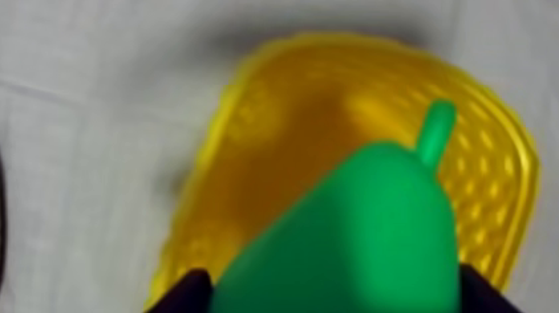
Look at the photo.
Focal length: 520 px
[INFO] nearer the camera, the yellow basket at (493, 181) or pixel (203, 72): yellow basket at (493, 181)
[INFO] viewer distance to pixel (553, 303) (millimetres): 364
[INFO] pixel (308, 94) vs pixel (522, 287) nearer: pixel (308, 94)
[INFO] pixel (16, 150) z distance from camera (millimetres): 336
[INFO] pixel (183, 120) observed depth (millimetres): 345
